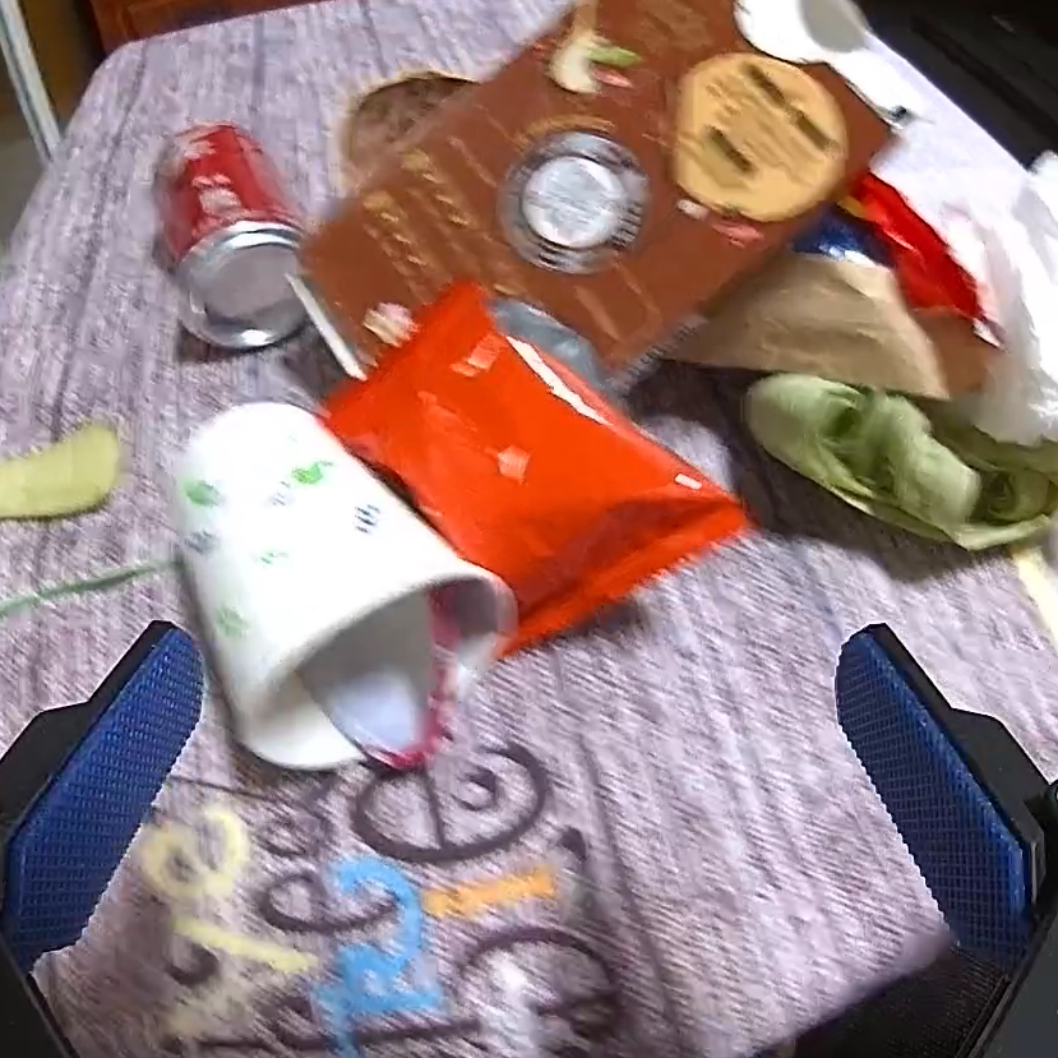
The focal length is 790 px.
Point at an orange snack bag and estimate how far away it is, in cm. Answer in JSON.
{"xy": [540, 457], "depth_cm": 19.3}
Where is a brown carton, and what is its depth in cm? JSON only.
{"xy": [604, 176], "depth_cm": 22.6}
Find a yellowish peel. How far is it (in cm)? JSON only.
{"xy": [29, 483], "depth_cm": 24.8}
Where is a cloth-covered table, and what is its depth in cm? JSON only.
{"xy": [668, 814], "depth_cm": 19.0}
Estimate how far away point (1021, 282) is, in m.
0.195
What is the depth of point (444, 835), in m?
0.187
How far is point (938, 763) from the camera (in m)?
0.076
